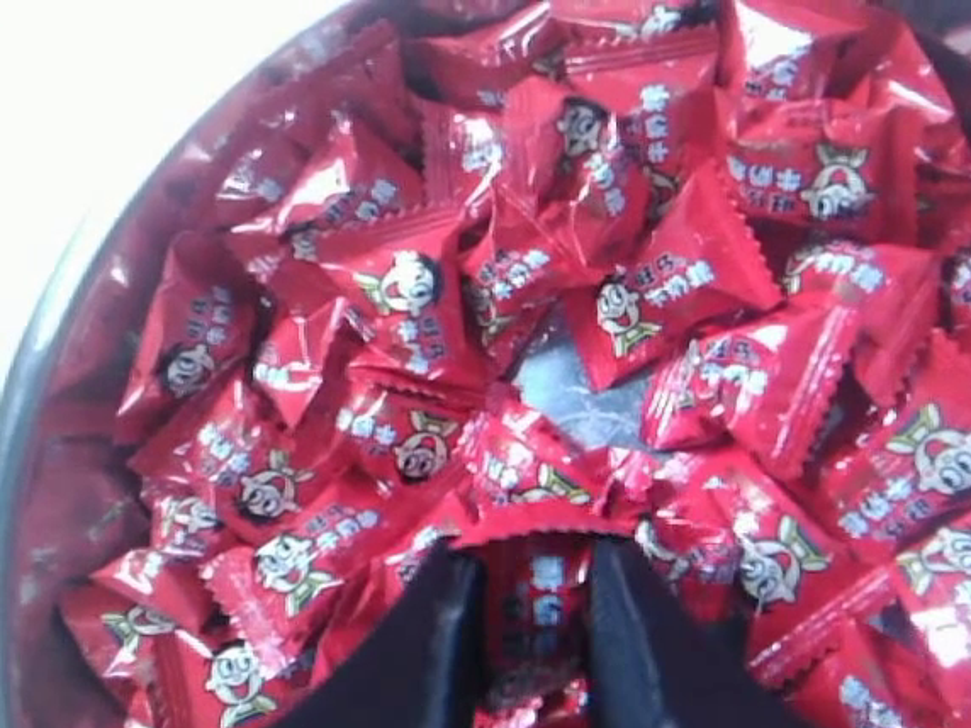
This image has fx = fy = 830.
[request] A card covers exactly one half of the image, right or left. Which half must it be if the part of the wide steel bowl at (70, 508) is showing?
[reply] right
[request] Dragging the wide steel bowl at (70, 508) to the left in the image: away from the centre or toward the centre?
[reply] away from the centre
